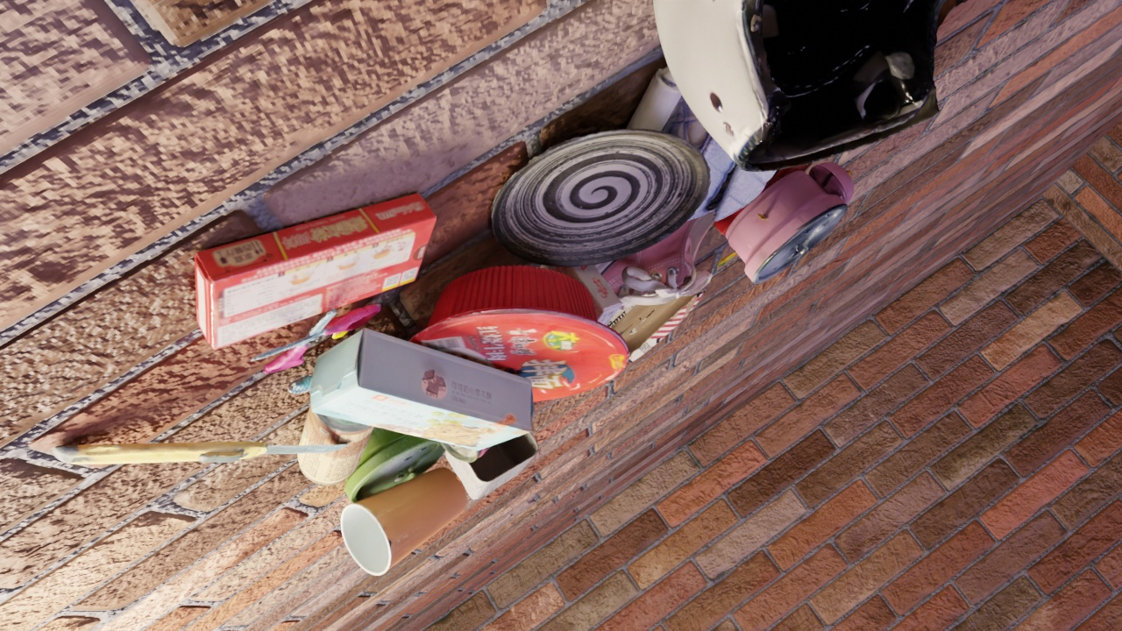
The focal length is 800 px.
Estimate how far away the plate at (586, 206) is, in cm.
64.7
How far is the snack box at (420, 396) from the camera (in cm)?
66.5
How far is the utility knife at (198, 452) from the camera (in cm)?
61.5
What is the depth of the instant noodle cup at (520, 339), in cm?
69.6
